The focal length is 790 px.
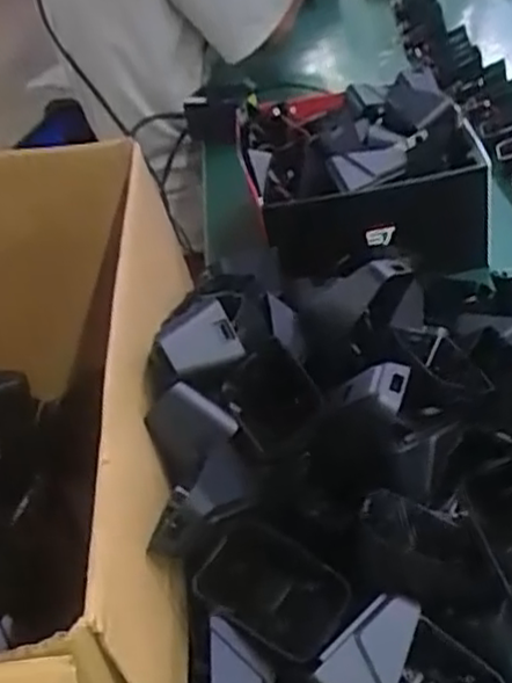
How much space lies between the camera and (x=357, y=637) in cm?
33.6

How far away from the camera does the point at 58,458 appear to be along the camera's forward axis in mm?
825

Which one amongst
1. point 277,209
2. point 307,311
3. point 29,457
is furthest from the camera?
point 29,457

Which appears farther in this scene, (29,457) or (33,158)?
(29,457)

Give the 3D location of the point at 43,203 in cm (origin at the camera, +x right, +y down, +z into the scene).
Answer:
(-16.6, -10.6, 68.1)

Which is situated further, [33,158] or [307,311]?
[33,158]

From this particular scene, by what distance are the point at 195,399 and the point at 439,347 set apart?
14.8cm

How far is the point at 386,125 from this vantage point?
762 millimetres

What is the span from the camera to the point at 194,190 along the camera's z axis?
4.140 feet

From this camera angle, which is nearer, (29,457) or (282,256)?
(282,256)

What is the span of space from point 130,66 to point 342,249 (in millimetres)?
633

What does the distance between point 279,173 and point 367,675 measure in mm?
452

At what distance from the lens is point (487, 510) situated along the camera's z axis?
0.38m

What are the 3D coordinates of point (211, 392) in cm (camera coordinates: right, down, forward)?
(-2.3, 2.8, 43.2)

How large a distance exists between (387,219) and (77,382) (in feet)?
1.11

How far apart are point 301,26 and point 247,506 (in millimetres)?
1163

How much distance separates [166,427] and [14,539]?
1.056 feet

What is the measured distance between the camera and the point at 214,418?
0.42m

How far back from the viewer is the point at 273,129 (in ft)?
2.56

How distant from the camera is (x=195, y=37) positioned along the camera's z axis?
1.19m

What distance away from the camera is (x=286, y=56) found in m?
1.25

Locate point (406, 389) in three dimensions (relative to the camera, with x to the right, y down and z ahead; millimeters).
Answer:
(78, 25, 404)

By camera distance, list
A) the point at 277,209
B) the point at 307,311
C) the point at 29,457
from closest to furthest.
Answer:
the point at 307,311 → the point at 277,209 → the point at 29,457
